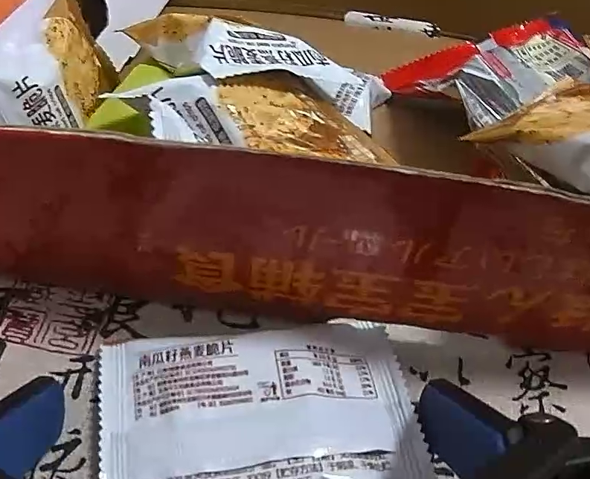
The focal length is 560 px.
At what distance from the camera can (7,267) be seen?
16.8 centimetres

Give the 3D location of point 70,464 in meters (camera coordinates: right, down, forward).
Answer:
(-0.061, 0.062, 0.136)

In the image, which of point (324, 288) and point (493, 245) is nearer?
point (493, 245)

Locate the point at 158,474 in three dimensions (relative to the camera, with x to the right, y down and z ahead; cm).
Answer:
(-3.3, 5.9, 12.8)

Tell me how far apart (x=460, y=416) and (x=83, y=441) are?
0.10 meters

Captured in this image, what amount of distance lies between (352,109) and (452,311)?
0.292ft

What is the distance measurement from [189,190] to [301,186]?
2.7 cm

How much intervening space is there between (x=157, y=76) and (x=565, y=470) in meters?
0.18

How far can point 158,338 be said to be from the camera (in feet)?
0.54

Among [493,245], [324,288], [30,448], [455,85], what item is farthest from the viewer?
[455,85]

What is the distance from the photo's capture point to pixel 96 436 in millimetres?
142

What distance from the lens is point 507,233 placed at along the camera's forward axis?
12.9 centimetres

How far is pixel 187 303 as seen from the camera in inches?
6.70

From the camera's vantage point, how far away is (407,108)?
0.26 metres

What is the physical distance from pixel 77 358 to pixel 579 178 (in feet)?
0.51

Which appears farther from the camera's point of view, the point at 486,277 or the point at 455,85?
the point at 455,85

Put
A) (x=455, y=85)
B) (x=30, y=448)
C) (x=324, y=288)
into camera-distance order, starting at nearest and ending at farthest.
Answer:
(x=30, y=448) < (x=324, y=288) < (x=455, y=85)

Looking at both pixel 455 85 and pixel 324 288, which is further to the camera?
pixel 455 85

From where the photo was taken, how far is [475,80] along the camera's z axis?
217 millimetres

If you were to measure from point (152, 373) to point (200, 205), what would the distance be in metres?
0.05

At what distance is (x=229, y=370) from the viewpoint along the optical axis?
0.15 meters

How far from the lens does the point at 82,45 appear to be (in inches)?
7.81

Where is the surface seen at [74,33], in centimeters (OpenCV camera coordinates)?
(-8.4, -8.1, 19.4)
